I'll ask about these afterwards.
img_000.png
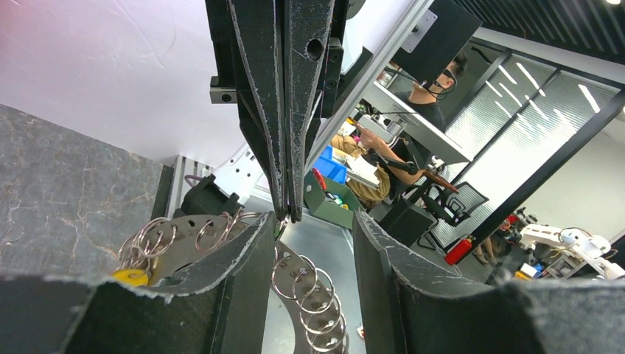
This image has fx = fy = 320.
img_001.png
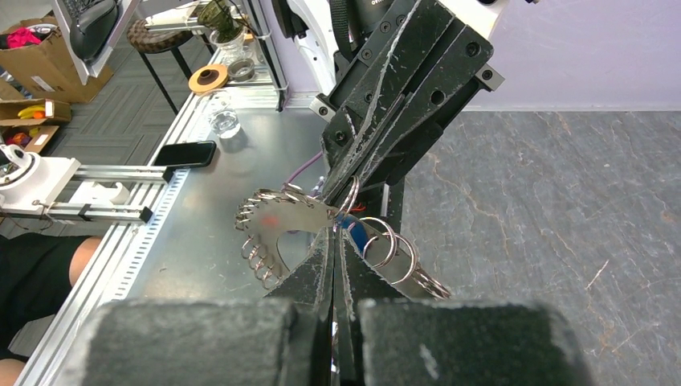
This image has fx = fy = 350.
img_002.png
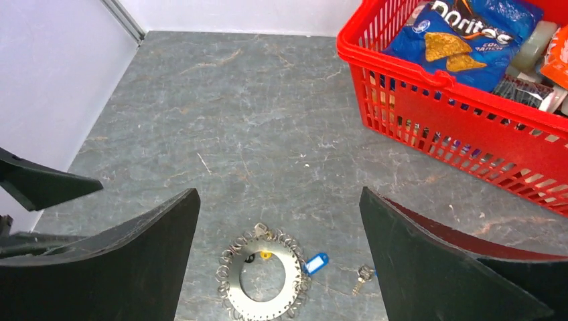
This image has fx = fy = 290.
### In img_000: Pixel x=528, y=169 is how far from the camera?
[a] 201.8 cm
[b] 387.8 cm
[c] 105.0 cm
b

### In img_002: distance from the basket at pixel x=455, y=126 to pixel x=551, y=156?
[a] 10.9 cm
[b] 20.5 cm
a

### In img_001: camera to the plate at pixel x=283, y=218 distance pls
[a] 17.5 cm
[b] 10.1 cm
a

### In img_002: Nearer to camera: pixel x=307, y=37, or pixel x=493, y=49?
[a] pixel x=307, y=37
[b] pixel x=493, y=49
b

